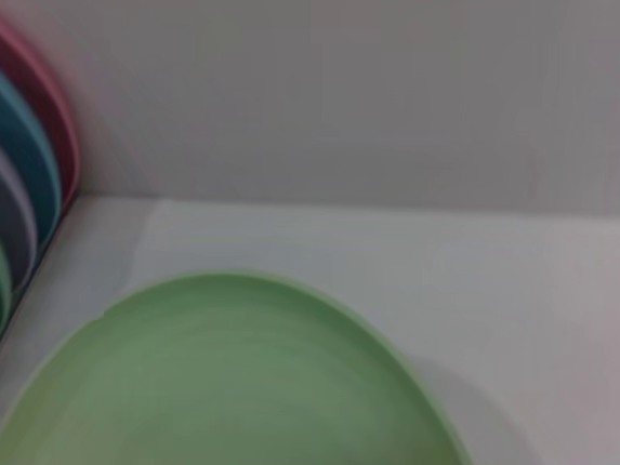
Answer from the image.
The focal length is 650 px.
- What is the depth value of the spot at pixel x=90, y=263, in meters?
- Roughly 0.445 meters
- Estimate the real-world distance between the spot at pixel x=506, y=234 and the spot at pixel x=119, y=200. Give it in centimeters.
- Roughly 27.4 centimeters
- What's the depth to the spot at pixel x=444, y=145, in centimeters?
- Roughly 37.0 centimeters
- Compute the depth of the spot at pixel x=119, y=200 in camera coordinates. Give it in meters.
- Roughly 0.482 meters
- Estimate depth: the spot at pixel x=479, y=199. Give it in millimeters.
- Roughly 392 millimeters
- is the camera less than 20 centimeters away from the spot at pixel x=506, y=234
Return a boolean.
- False
